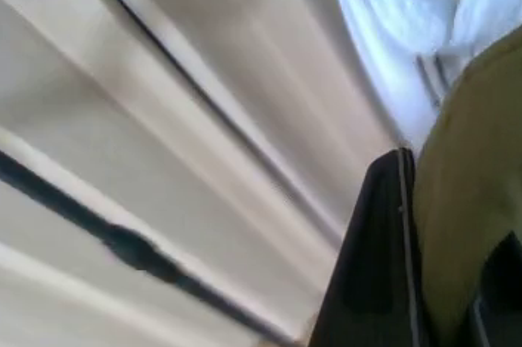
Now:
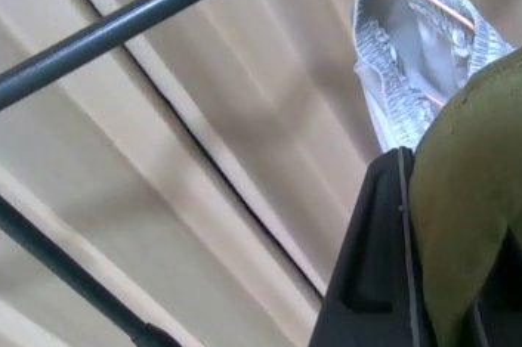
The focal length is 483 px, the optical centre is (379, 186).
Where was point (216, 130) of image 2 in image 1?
[158, 5]
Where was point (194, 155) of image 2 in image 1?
[135, 35]
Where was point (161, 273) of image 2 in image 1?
[114, 170]
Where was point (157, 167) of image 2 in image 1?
[91, 50]
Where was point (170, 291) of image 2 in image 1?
[126, 188]
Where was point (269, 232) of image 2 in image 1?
[229, 120]
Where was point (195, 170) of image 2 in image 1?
[138, 52]
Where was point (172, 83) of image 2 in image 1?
out of view
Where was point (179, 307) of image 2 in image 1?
[138, 204]
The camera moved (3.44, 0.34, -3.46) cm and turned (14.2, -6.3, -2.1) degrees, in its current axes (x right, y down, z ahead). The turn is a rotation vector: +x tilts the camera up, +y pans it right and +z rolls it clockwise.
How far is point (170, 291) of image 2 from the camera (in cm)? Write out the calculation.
Match in image 1: (126, 188)
Lens distortion: small
With the camera's turn undone = (126, 188) rotated by (-14.2, 6.3, 2.1) degrees = (182, 299)
Parallax in x = 182 − 170 = 12 px
Pixels from centre = 182 − 379 = -197 px
Depth = (focal length × move right − pixels from centre × move ahead) ÷ parallax = (483 × 3.44 − (-197) × (-3.46)) ÷ 12 = (1661.52 − 681.62) ÷ 12 = 979.9 ÷ 12 = 81.7 cm
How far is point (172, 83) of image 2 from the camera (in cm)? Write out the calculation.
Match in image 1: out of view, so can't triangulate
Depth by eye ≈ 62.7 cm
